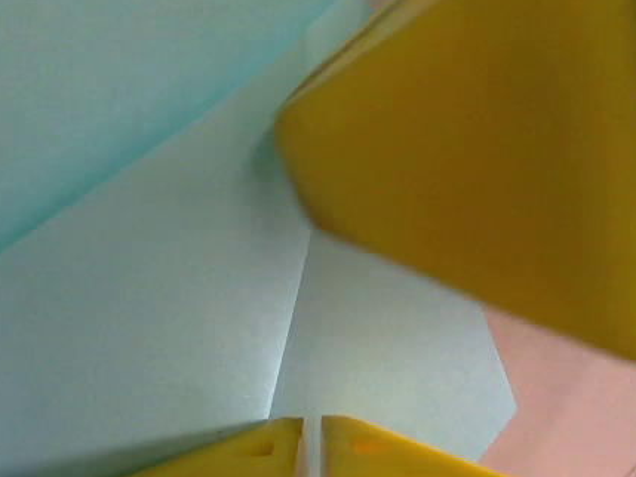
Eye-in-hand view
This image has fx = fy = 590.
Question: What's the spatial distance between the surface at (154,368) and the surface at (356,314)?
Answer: 4 centimeters

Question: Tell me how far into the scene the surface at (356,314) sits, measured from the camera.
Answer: 10 centimeters

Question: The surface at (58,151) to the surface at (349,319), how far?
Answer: 5 centimeters

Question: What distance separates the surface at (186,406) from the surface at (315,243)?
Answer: 3 centimeters

